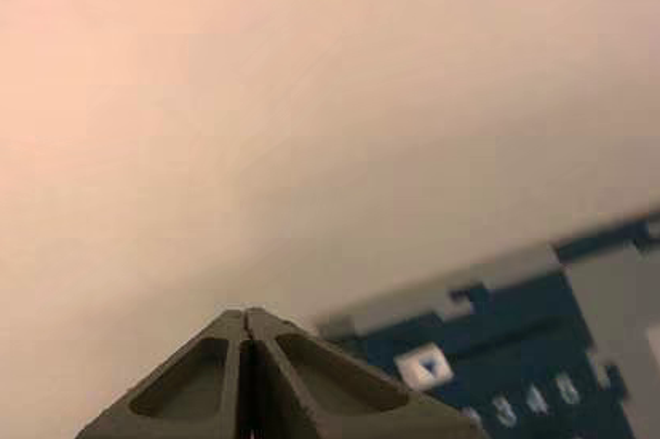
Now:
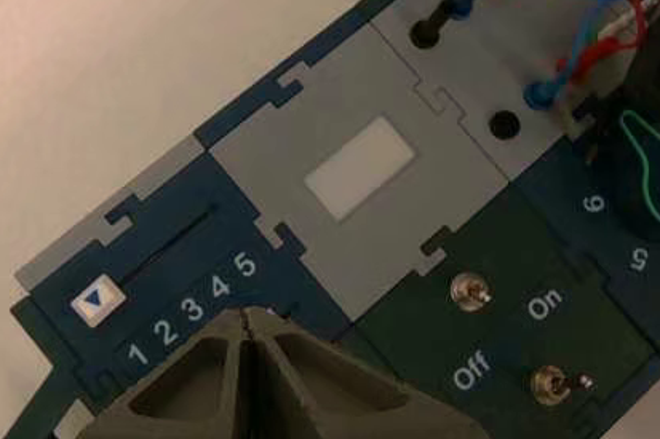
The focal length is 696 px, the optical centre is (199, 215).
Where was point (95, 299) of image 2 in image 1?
[431, 368]
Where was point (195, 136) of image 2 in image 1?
[552, 246]
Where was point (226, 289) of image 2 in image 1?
[544, 407]
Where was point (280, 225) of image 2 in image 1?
[611, 365]
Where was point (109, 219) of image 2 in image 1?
[452, 297]
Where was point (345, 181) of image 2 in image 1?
out of view
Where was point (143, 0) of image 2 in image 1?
[484, 100]
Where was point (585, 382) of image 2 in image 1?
out of view
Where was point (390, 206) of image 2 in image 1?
out of view
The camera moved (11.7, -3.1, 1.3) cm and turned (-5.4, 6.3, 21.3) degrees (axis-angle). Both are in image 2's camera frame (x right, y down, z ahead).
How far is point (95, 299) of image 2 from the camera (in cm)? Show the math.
Same point in image 1: (431, 368)
Lens distortion: small
Corrected for the turn = (431, 368) rotated by (5.4, -6.3, -21.3) degrees = (374, 222)
Parallax in x = 374 - 95 = 279 px
Pixels from centre = 374 - 199 = 175 px
Depth = (focal length * move right - pixels from centre * move ahead) / parallax = (696 * 11.7 - 175 * 1.3) / 279 = (8143.2 - 227.5) / 279 = 7915.7 / 279 = 28.4 cm
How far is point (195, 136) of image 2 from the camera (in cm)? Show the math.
Same point in image 1: (552, 246)
Lens distortion: small
Corrected for the turn = (552, 246) rotated by (5.4, -6.3, -21.3) degrees = (441, 70)
Parallax in x = 441 - 195 = 246 px
Pixels from centre = 441 - 199 = 242 px
Depth = (focal length * move right - pixels from centre * move ahead) / parallax = (696 * 11.7 - 242 * 1.3) / 246 = (8143.2 - 314.6) / 246 = 7828.6 / 246 = 31.8 cm
